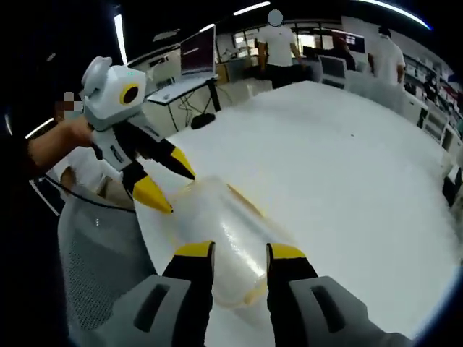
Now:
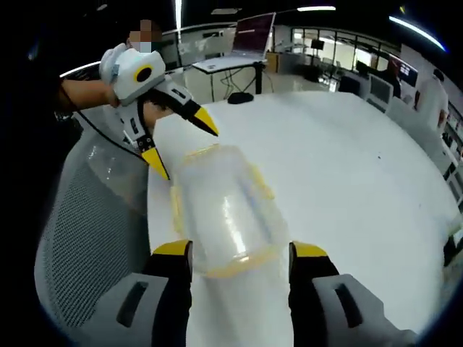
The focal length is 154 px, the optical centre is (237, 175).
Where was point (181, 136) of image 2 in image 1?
[157, 178]
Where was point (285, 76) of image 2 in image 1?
[237, 83]
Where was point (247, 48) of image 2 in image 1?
[196, 68]
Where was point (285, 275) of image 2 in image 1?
hidden
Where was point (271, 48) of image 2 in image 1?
[217, 59]
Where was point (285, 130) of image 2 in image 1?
[257, 140]
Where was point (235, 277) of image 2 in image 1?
[262, 299]
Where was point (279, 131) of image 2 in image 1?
[251, 143]
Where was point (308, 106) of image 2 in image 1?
[270, 108]
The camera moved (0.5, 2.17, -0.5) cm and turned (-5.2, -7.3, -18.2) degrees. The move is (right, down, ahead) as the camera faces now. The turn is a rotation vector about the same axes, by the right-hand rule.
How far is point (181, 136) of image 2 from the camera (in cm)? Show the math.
In image 1: (157, 178)
Lens distortion: too large to triangulate
Depth ≈ 39.6 cm
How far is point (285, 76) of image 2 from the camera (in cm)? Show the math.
In image 1: (237, 83)
Lens distortion: too large to triangulate
Depth ≈ 384.8 cm
